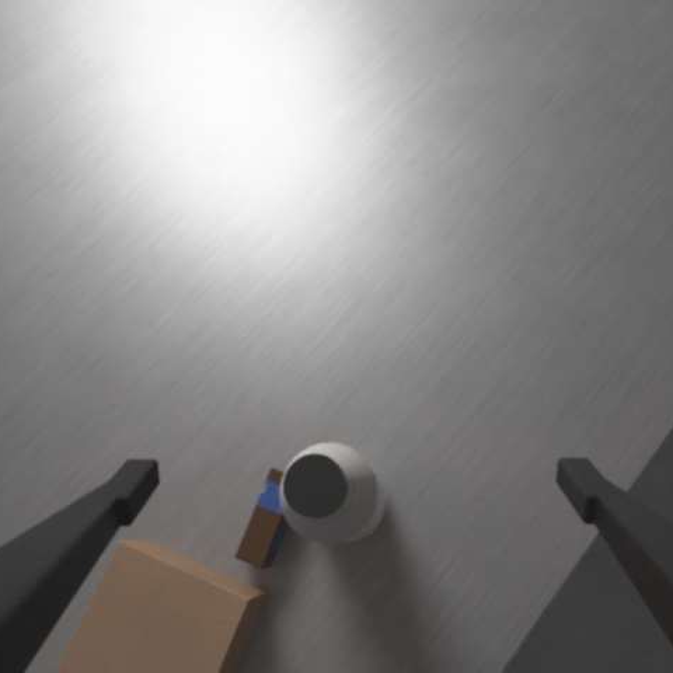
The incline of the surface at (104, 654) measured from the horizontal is 0°.
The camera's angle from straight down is 21°.
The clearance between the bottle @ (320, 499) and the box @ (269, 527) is 0.9 cm.
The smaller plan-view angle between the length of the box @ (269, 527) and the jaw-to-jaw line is 70°.
